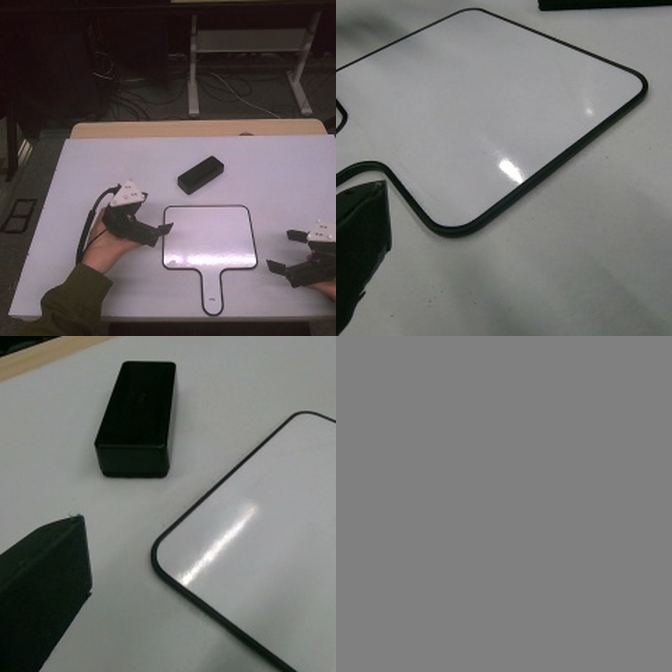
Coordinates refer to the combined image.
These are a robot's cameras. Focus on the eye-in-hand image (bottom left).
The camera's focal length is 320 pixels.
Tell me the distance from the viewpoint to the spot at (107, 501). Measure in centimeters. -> Around 22.8 centimeters
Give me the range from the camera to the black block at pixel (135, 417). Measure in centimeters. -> Around 24.1 centimeters
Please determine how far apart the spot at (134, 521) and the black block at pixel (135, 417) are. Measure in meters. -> Around 0.080 meters
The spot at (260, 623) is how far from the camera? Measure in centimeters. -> Around 16.0 centimeters
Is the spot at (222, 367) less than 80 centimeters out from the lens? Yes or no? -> Yes
